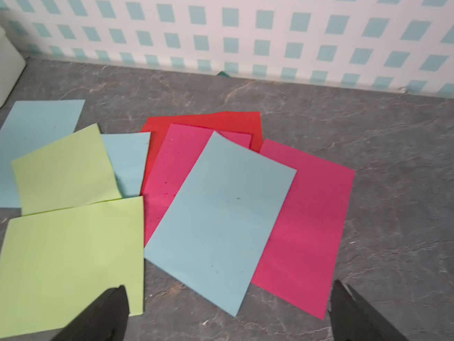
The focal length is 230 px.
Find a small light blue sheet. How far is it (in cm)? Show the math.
Position in the image: (127, 160)
Edge pixels: (126, 133), (128, 197)
Span in the image = sqrt((128 - 126)^2 + (197 - 133)^2) = 64 px
True span: about 11.5 cm
Depth = focal length * true span / span in the image = 230 * 11.5 / 64 = 41.3 cm
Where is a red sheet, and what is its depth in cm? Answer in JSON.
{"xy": [203, 121], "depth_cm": 42.8}
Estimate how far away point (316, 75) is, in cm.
48.3
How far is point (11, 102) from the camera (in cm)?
47.6
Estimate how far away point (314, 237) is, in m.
0.328
